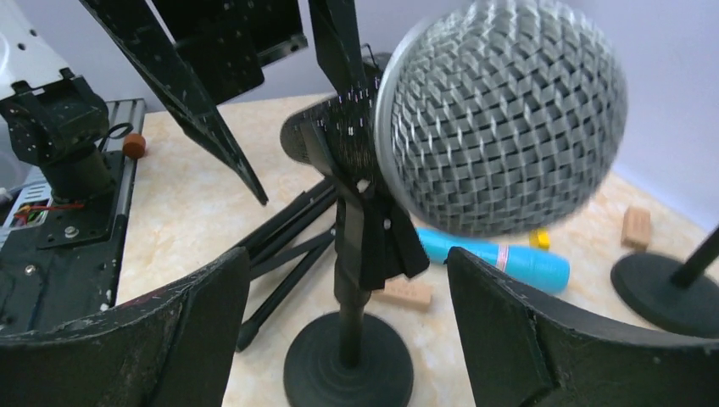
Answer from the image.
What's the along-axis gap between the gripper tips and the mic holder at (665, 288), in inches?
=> Around 4 inches to go.
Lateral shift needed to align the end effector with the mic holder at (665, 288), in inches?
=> About 13 inches right, I think.
